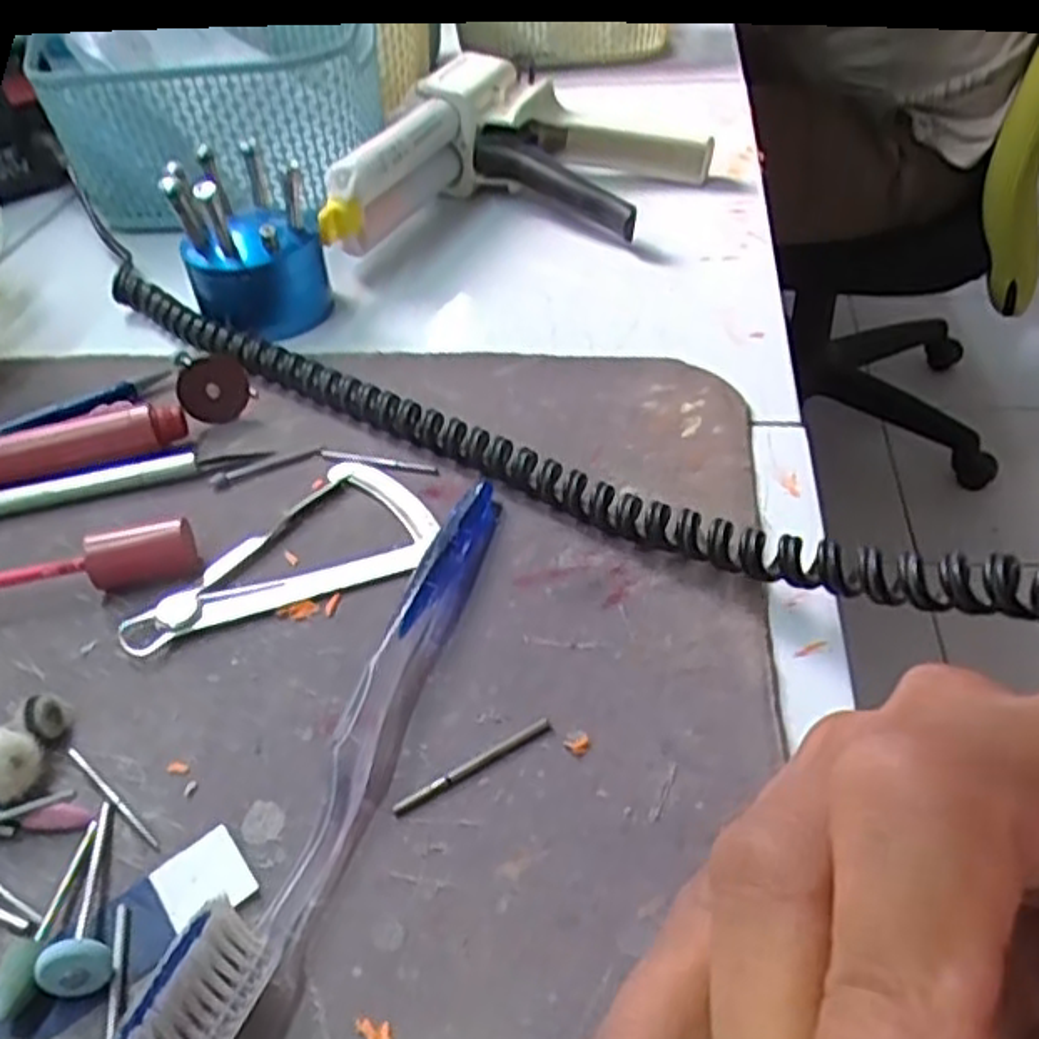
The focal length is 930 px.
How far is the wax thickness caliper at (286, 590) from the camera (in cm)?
29.4
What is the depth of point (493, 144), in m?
0.441
